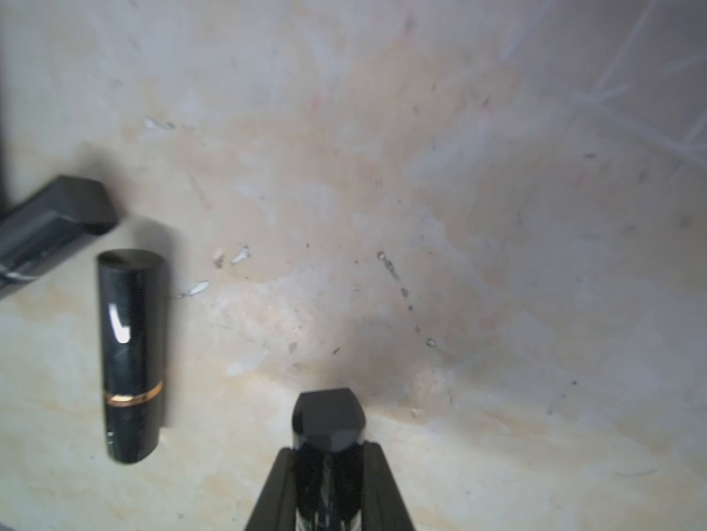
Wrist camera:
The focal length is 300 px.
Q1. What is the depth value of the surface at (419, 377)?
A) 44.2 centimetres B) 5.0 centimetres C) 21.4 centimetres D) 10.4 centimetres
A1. D

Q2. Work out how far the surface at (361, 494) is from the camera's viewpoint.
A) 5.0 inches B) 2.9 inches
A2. B

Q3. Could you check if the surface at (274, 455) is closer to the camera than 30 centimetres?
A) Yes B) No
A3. A

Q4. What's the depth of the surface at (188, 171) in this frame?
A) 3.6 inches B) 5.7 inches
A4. A

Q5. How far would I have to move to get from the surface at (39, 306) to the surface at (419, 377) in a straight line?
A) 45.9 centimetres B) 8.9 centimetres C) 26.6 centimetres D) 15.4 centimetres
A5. D

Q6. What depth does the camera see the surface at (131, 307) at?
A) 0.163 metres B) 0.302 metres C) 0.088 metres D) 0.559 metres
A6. C

